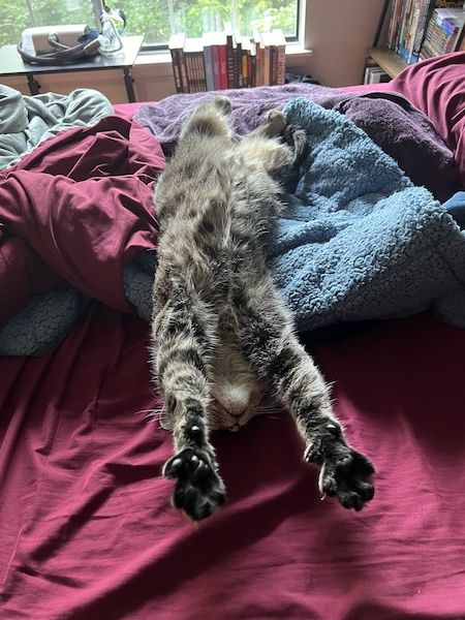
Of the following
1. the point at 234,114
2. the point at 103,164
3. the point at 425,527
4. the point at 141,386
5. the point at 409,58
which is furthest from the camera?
the point at 409,58

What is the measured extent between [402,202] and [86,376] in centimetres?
77

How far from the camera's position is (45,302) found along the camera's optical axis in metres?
1.15

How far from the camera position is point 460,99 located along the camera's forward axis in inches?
59.7

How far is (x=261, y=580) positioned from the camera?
747 millimetres

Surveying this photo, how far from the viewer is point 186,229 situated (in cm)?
120

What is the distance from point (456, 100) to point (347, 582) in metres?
1.40

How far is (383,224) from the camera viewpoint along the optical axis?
106 centimetres

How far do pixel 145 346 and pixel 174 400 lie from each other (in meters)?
0.22

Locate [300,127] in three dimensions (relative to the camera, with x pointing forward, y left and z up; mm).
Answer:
(1512, -205, 553)

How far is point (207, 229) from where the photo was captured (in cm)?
121

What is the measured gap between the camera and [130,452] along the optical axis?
0.92 metres

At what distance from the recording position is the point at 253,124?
1.70 m

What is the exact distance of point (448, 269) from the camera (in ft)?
3.34

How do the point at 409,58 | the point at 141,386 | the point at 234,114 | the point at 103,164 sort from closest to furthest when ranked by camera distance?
1. the point at 141,386
2. the point at 103,164
3. the point at 234,114
4. the point at 409,58

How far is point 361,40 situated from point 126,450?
8.69 feet

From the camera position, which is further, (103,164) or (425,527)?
(103,164)

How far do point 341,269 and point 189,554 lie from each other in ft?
2.07

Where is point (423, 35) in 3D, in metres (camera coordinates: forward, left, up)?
(2.35, -0.90, 1.29)

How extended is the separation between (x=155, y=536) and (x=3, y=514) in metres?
0.27

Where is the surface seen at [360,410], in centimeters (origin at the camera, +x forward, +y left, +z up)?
(96, -25, -19)

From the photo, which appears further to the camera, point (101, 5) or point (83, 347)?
point (101, 5)
